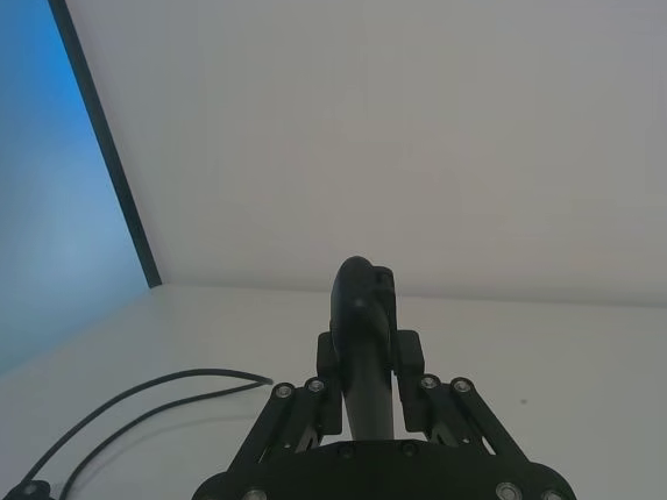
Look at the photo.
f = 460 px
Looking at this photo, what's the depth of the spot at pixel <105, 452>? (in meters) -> The depth is 0.458 m.
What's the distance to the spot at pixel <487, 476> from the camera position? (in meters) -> 0.102 m or so.
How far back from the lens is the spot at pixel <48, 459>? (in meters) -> Its depth is about 0.452 m.
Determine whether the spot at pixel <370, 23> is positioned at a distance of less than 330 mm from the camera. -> No
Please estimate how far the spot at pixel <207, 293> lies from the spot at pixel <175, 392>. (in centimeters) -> Just about 26.4 cm.
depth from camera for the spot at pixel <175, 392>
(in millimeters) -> 535 mm or so.
